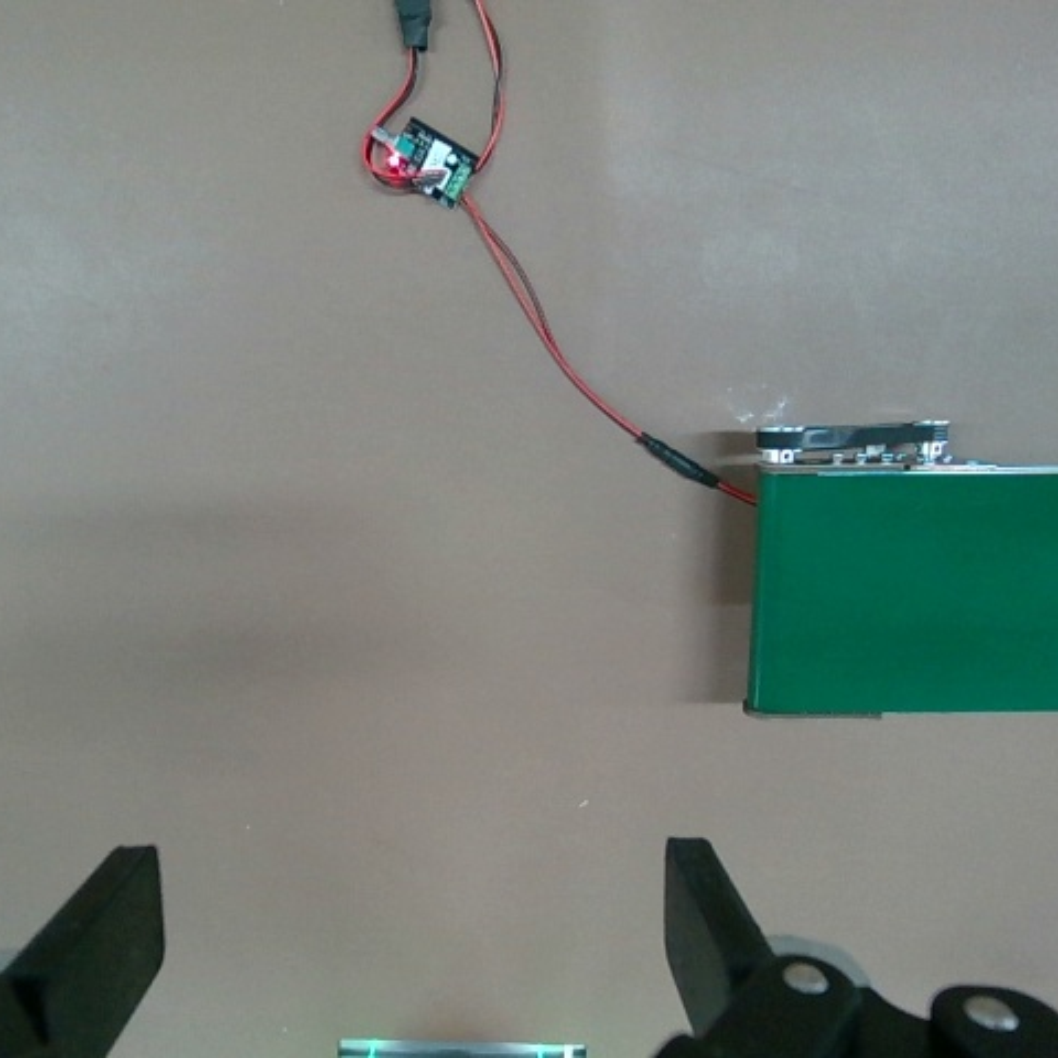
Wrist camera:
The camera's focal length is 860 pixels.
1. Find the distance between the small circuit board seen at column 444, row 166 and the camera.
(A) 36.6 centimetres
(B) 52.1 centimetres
(B) 52.1 centimetres
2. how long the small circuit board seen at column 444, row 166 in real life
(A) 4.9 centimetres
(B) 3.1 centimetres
(A) 4.9 centimetres
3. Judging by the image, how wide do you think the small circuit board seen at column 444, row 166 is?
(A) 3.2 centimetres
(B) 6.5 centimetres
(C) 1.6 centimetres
(A) 3.2 centimetres
